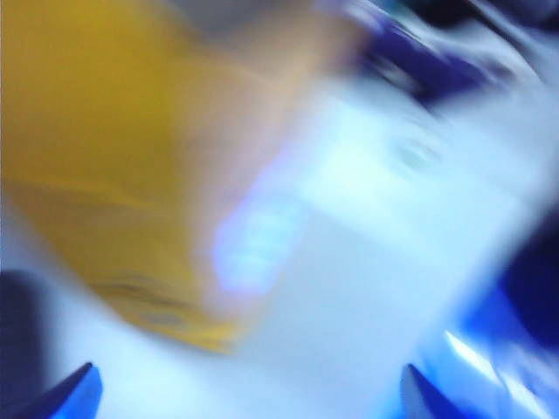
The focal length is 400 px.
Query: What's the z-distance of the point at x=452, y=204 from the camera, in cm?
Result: 39.1 centimetres
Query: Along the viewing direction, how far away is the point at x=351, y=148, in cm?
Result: 41.4 centimetres
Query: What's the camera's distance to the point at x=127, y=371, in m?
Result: 0.293 metres
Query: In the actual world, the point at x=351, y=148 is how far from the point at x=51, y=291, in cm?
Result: 30.2 centimetres
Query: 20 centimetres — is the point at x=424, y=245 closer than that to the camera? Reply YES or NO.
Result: NO
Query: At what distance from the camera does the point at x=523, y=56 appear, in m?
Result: 0.492 metres
